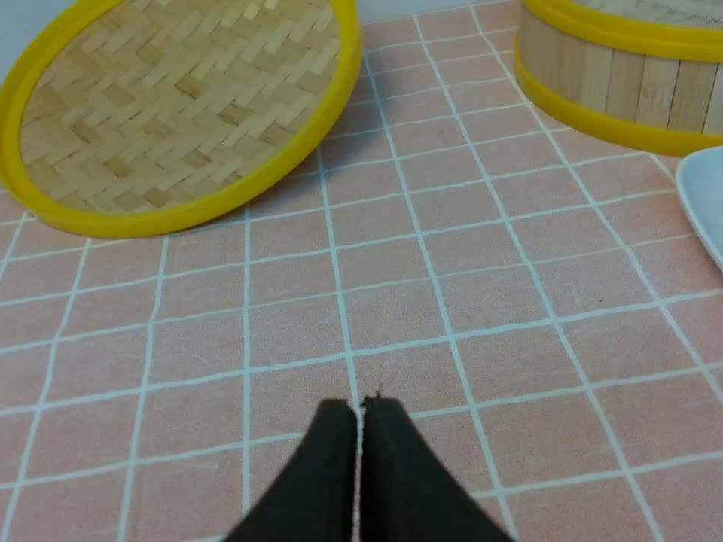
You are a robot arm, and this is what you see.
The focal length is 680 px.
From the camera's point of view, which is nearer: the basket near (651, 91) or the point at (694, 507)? the point at (694, 507)
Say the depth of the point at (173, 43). about 49 cm
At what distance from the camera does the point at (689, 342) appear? about 30 cm
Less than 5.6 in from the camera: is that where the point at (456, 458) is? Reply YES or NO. NO
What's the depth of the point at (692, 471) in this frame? about 25 cm
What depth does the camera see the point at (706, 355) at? about 29 cm
